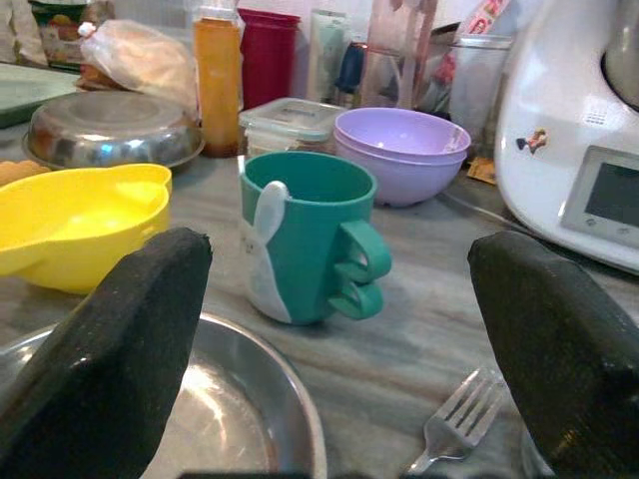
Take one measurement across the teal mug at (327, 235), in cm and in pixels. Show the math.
Physical span ≈ 7.6 cm
Edge pixels: (244, 242), (377, 231)
Span in the image = √((377 - 244)² + (242 - 231)²) = 133 px
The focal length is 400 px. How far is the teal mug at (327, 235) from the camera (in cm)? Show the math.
Depth = focal length × physical span / span in the image = 400 × 7.6 / 133 = 22.9 cm
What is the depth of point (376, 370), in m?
0.236
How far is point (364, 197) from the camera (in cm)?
21.4
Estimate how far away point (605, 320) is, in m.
0.061
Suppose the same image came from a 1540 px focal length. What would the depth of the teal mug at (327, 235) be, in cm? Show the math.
Depth = focal length × physical span / span in the image = 1540 × 7.6 / 133 = 88.0 cm
